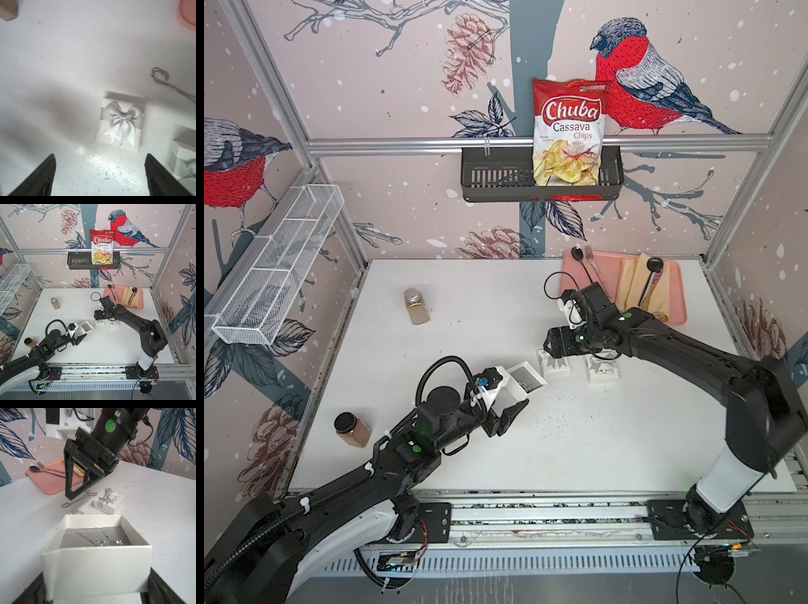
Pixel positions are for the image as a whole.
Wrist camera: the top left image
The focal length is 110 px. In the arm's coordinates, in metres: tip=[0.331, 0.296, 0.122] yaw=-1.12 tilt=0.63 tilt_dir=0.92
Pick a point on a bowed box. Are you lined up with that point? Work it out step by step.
Bowed box: at (121, 123)
Spot straight below the gripper: (118, 135)
Offset right in the picture ≈ 0.005 m
Offset up in the picture ≈ 0.018 m
Picture right, in the arm's axes = (cos(yaw), sin(yaw)) = (cos(-1.12), sin(-1.12)) = (0.436, -0.900)
Picture up, in the arm's axes = (-sin(yaw), cos(yaw)) = (0.900, 0.436)
Move = offset right · picture right + offset up · picture up = 0.005 · (0.436, -0.900) + 0.018 · (0.900, 0.436) = (0.018, 0.003) m
New position = tip + move = (0.331, 0.296) + (0.018, 0.003) = (0.349, 0.299) m
Distance to move = √(0.018² + 0.003²) = 0.018 m
Lined up (within 0.02 m)? 0.018 < 0.02, so yes
